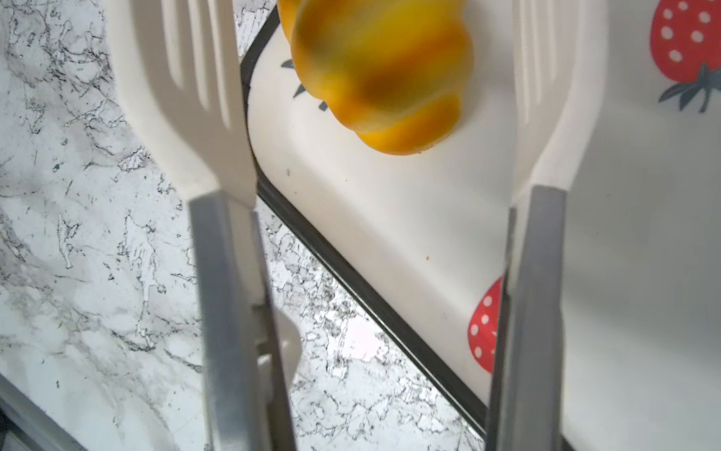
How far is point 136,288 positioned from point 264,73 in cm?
14.0

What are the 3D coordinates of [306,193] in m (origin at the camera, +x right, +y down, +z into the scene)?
(-0.023, -0.014, 0.189)

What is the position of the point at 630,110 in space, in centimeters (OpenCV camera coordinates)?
(9.9, -3.9, 13.8)

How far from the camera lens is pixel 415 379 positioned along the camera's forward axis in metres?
0.184

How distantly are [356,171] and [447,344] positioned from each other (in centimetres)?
7.8

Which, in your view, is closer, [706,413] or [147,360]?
[706,413]

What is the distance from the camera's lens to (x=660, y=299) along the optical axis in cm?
14.0

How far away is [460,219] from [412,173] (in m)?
0.027

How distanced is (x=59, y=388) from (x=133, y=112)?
0.916 feet

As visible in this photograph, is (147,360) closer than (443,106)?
No

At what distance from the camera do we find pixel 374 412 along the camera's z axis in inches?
7.60

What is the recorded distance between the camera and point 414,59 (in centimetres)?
12.5

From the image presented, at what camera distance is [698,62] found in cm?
12.9

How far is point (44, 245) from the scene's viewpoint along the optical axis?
27.7cm

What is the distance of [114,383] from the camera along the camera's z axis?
25.9 cm

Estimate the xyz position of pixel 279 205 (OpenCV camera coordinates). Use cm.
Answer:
(-3.5, -0.9, 18.7)

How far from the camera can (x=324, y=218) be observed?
186mm

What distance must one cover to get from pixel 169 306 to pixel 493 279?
174 millimetres

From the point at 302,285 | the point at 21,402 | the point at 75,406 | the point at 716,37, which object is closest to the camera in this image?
the point at 716,37

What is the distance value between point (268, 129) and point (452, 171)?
86 millimetres

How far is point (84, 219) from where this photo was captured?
0.261 meters

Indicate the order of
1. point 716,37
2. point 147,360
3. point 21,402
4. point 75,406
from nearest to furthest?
point 716,37 → point 147,360 → point 75,406 → point 21,402
